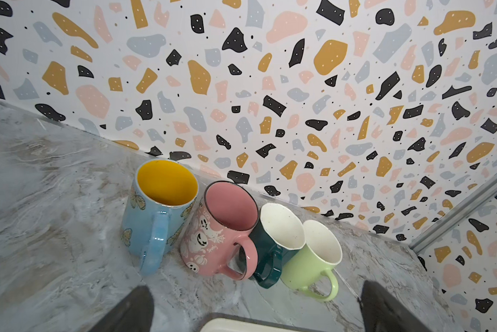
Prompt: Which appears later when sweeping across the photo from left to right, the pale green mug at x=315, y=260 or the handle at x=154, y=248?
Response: the pale green mug

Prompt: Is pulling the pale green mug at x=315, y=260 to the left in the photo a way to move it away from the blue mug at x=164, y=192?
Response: no

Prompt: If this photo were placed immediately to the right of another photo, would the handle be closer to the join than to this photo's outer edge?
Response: yes

